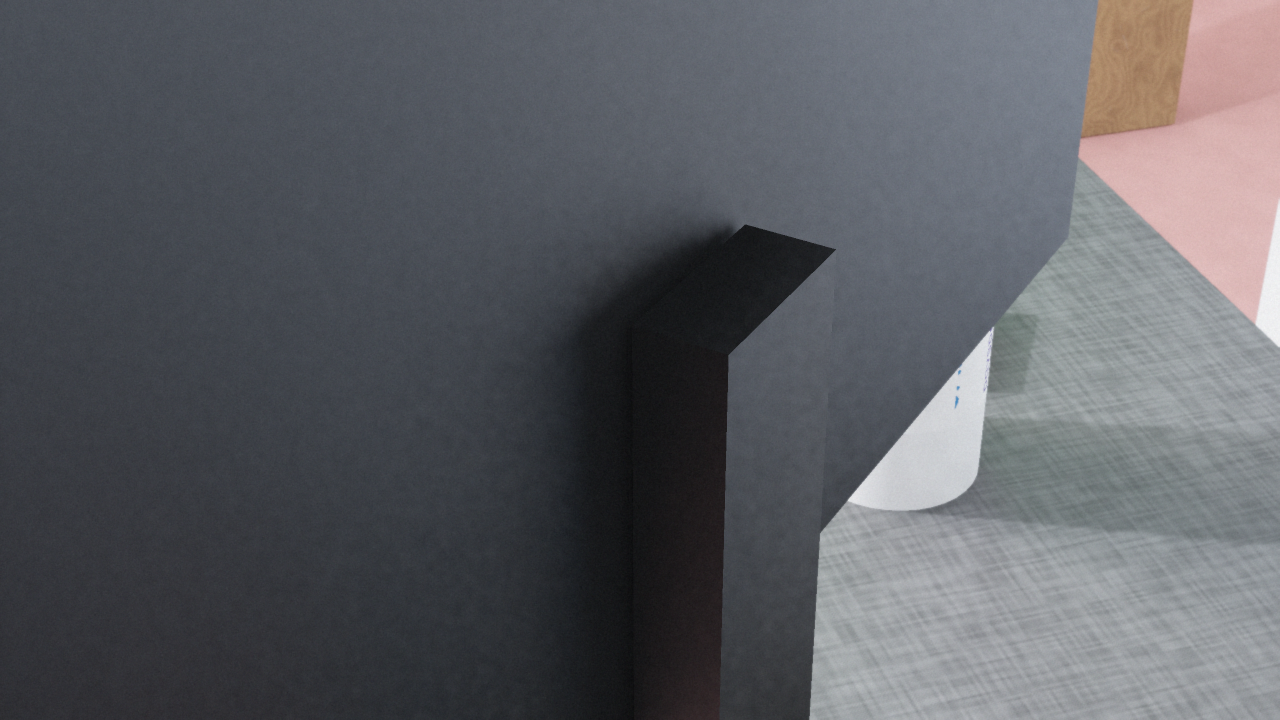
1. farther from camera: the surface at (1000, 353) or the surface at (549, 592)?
surface at (1000, 353)
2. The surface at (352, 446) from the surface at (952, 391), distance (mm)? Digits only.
498
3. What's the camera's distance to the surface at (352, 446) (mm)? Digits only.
380
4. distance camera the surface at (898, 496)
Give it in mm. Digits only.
867
